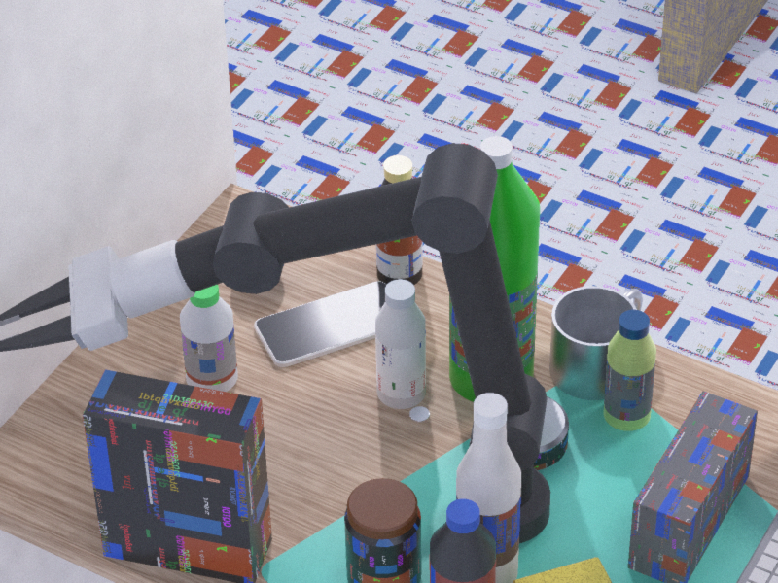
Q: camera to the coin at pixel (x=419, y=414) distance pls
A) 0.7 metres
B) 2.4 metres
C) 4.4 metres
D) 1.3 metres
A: B
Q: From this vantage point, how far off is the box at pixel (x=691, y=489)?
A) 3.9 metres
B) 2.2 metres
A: B
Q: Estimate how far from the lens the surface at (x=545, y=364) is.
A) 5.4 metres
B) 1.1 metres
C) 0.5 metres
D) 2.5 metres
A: D
